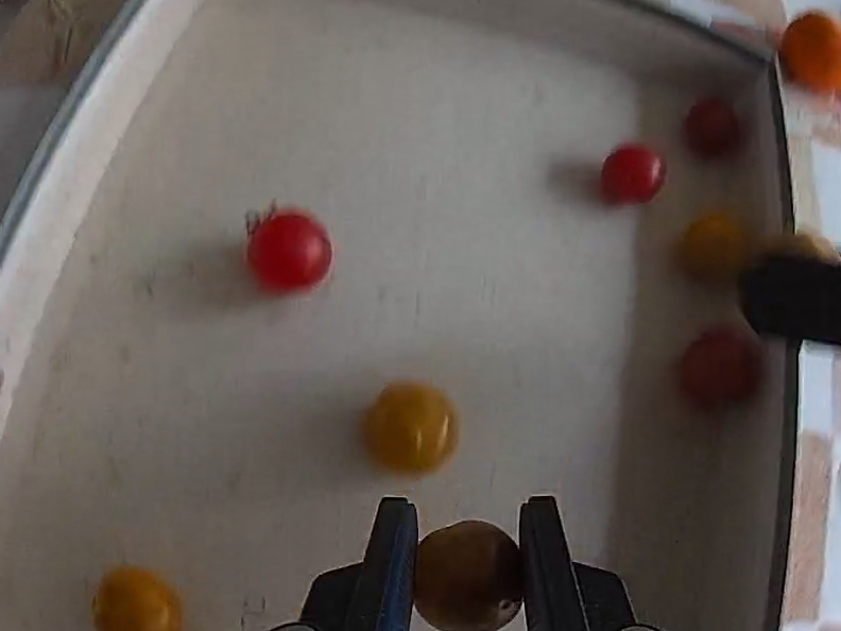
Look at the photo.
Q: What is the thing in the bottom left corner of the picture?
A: It looks like a small yellow-orange tomato.
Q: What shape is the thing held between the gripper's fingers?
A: It is round, like a little ball.
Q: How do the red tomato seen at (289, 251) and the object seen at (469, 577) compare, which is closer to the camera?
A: I'd say the object seen at (469, 577).
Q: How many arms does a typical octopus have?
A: A typical octopus has eight arms.
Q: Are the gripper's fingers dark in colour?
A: Yes, the gripper's fingers are black.
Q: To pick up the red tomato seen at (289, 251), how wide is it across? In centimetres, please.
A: It measures about 2.3 centimeters.
